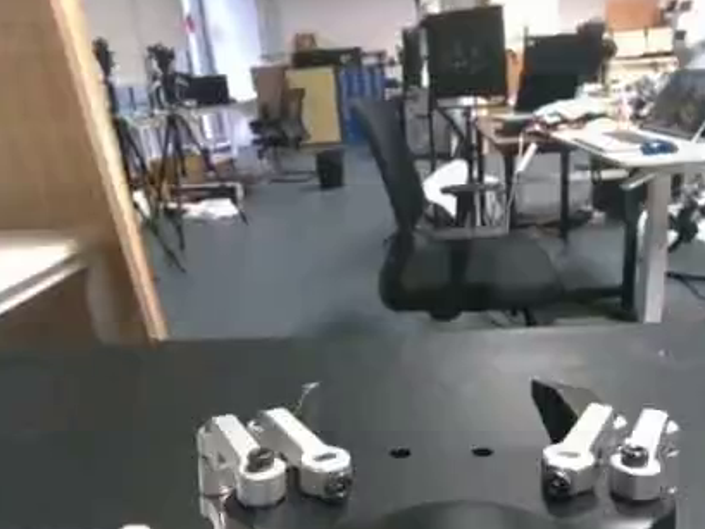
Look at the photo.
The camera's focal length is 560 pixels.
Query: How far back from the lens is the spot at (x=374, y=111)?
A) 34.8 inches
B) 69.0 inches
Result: B) 69.0 inches
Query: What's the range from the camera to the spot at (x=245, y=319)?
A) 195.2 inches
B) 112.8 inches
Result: B) 112.8 inches
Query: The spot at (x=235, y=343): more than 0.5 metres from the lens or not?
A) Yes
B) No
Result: A) Yes
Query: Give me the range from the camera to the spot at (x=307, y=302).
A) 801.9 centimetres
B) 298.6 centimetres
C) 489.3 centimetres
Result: B) 298.6 centimetres
